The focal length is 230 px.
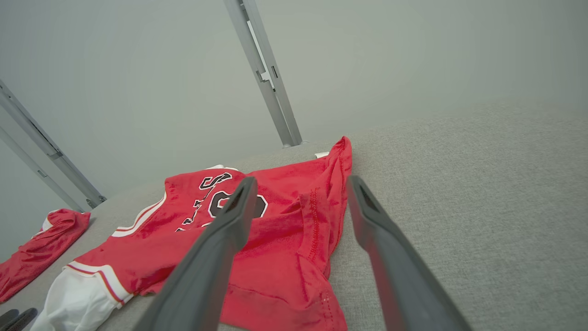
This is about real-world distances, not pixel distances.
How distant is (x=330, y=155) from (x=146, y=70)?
0.744 m

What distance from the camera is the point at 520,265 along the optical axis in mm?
168

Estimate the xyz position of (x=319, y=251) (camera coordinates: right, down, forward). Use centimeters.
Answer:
(2.4, 8.0, 20.8)

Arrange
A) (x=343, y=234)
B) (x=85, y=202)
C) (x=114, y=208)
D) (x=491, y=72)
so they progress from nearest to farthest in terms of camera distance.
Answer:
(x=343, y=234) → (x=114, y=208) → (x=491, y=72) → (x=85, y=202)

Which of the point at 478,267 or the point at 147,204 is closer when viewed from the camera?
the point at 478,267

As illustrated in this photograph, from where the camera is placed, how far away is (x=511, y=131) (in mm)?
303

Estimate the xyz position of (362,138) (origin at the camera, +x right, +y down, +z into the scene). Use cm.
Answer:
(12.8, -4.8, 41.9)

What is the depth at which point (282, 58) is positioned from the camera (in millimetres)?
675

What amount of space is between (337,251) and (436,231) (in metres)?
0.097

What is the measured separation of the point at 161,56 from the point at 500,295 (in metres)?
0.920

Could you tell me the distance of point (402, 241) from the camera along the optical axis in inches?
2.85

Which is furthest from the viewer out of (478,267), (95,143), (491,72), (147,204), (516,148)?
(95,143)

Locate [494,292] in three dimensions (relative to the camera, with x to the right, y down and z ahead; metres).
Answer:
(0.149, 0.095, 0.161)

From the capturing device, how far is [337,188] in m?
0.265

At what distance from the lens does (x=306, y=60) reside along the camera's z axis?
2.196ft

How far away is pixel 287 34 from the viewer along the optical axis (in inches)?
25.19

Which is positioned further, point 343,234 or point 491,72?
point 491,72

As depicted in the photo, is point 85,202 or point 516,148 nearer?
point 516,148

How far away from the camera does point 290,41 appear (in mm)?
648

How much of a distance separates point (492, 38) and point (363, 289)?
0.760 meters

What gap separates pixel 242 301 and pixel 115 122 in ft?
3.203

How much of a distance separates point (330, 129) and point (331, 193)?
0.546 metres

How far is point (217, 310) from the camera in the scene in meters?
0.065
